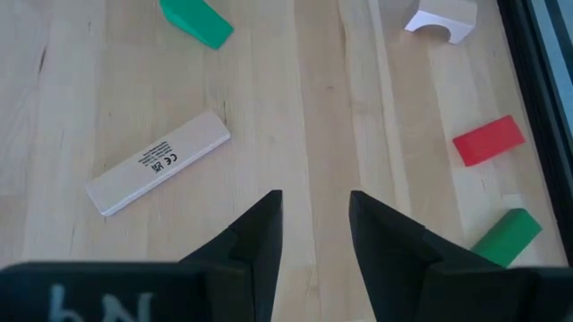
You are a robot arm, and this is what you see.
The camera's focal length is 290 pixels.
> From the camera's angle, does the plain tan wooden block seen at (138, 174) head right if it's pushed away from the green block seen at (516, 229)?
No.
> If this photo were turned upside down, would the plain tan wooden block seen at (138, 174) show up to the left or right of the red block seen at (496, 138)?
Right.
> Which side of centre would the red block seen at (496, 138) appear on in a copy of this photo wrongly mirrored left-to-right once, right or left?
Left.
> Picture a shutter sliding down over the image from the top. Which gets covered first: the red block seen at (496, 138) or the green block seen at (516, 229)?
The red block.
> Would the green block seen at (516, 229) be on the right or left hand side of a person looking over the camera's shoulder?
Right.
